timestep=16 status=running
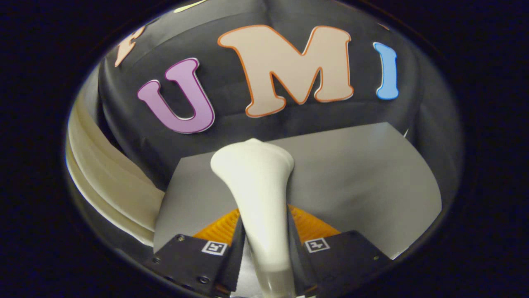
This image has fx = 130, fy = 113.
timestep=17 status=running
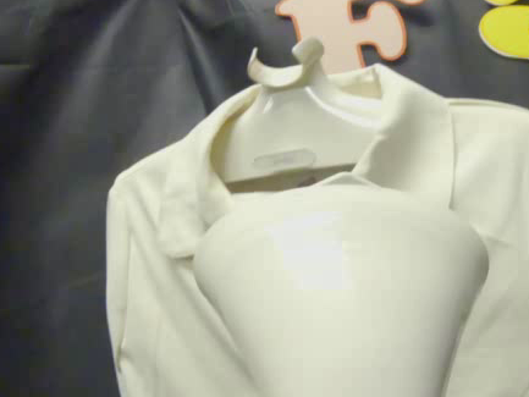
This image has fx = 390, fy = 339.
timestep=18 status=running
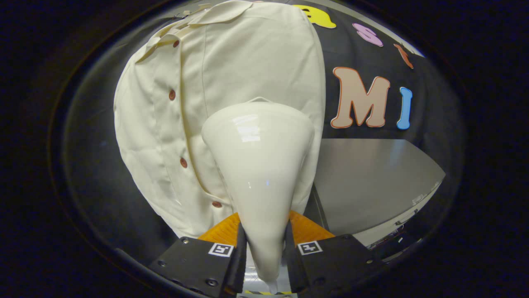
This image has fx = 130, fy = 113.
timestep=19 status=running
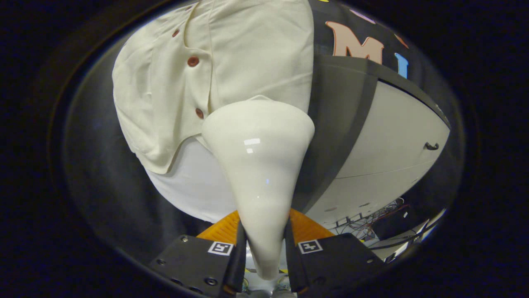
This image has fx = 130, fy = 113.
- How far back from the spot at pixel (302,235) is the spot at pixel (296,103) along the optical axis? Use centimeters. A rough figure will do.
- Roughly 3 cm
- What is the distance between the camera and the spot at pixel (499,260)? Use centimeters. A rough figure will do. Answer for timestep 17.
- Roughly 22 cm
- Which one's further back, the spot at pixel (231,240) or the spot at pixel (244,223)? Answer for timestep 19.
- The spot at pixel (244,223)
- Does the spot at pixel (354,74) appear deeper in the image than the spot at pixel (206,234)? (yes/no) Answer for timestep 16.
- Yes
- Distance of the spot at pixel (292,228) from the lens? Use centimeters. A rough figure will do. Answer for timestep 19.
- Roughly 9 cm
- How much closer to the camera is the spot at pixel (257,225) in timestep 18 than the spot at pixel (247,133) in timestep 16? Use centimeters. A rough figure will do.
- 32 cm
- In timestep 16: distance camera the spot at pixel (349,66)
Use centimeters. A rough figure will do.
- Roughly 25 cm
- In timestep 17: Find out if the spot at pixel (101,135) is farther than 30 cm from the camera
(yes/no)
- Yes
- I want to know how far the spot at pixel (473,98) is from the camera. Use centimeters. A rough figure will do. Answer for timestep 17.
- Roughly 53 cm
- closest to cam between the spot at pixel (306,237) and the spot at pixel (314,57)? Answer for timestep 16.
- The spot at pixel (306,237)
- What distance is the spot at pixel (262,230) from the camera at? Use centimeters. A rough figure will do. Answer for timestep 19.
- Roughly 9 cm
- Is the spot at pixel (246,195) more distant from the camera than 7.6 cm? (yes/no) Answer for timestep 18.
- Yes
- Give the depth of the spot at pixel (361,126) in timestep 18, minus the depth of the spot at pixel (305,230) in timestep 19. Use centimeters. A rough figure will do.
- 37 cm
